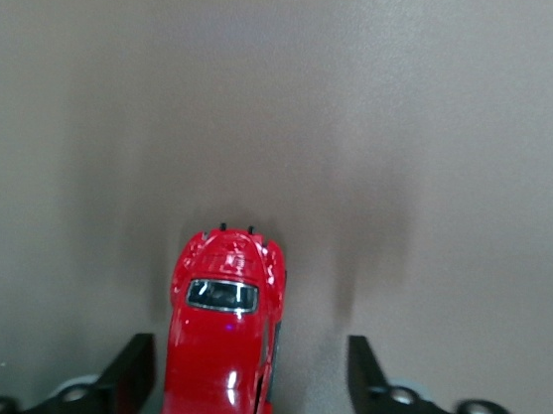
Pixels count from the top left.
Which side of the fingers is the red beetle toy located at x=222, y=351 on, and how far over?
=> 0.8 cm to the left
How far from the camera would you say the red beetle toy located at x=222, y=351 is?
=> 12.4 cm
